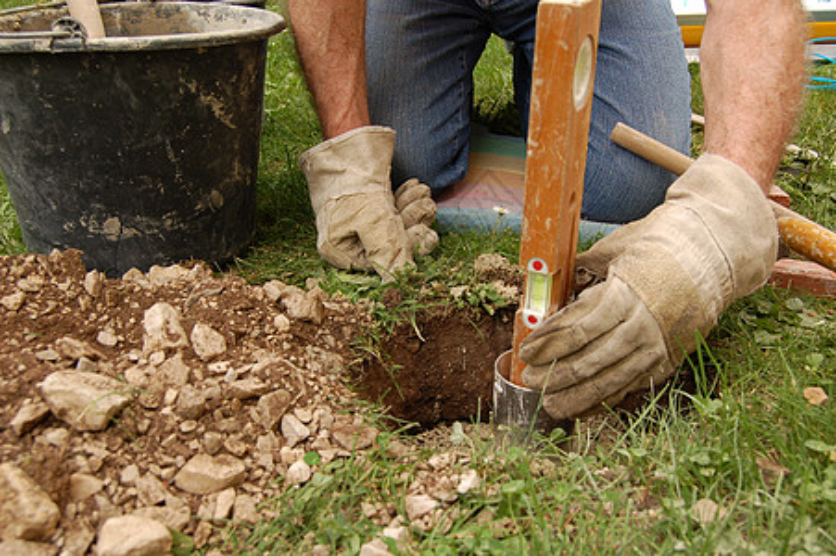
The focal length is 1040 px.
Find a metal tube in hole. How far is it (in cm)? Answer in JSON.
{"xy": [519, 404], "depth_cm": 81.9}
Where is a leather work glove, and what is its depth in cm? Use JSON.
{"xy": [653, 291], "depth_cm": 76.9}
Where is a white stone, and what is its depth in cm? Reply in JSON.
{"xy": [84, 397], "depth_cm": 72.7}
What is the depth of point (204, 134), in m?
0.942
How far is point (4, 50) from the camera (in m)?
0.851
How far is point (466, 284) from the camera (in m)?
0.984
